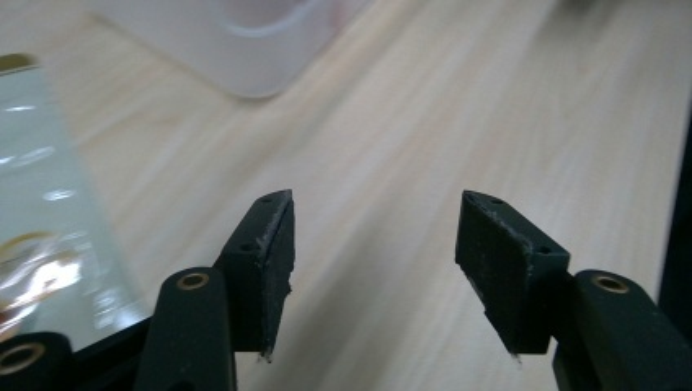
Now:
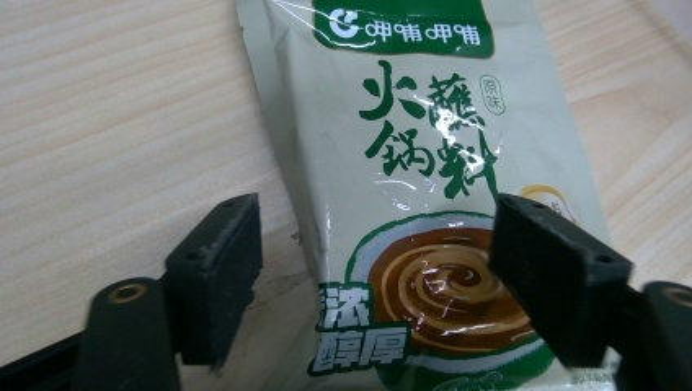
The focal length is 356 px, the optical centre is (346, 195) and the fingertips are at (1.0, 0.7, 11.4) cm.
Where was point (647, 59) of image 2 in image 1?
[154, 82]
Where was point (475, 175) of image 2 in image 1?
out of view
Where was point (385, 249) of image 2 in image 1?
out of view
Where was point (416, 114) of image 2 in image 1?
out of view
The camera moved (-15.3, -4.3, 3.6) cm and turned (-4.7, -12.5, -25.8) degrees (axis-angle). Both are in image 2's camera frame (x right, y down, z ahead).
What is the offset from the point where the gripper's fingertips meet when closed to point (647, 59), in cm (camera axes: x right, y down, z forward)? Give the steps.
In image 1: (154, 82)
Lens distortion: small
With the camera's turn undone = (154, 82) rotated by (4.7, 12.5, 25.8) degrees = (307, 5)
Disparity in x = 307 − 647 = -340 px
Pixels from centre = 307 − 346 = -39 px
Depth = (focal length × move right − pixels from centre × move ahead) / disparity = (356 × (-15.3) − (-39) × 3.6) / (-340) = (-5446.8 − (-140.4)) / (-340) = -5306.4 / (-340) = 15.6 cm
Right of the camera ≈ 13.3 cm
Down from the camera ≈ -6.1 cm
From the fingertips = (right, down, depth) − fingertips = (13.3, -6.1, 15.6) − (1.0, 0.7, 11.4) = (12.3, -6.8, 4.2) cm
If I closed now, would that point be between the fingertips? no
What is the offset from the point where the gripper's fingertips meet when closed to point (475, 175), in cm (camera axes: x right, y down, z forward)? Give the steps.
In image 1: out of view, so can't triangulate
Depth by eye ≈ 12.0 cm
Right of the camera = (x − centre x) × depth / focal length = (475 − 346) × 12.0 / 356 = 4.3 cm
Down from the camera = (y − centre y) × depth / focal length = (175 − 195) × 12.0 / 356 = -0.7 cm
From the fingertips = (right, down, depth) − fingertips = (4.3, -0.7, 12.0) − (1.0, 0.7, 11.4) = (3.3, -1.4, 0.6) cm
If I closed now, would that point be between the fingertips? maybe
